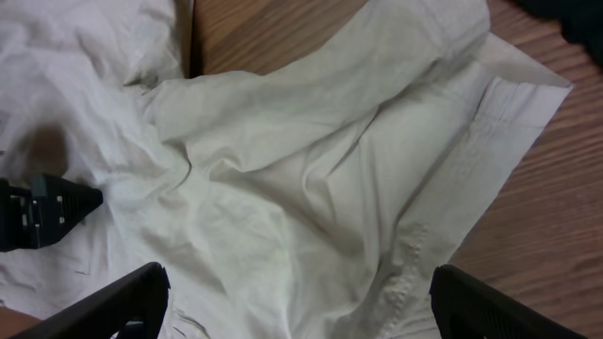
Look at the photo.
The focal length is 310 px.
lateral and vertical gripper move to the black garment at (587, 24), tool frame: right by 0.189 metres and up by 0.074 metres
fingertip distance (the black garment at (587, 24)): 0.253 metres
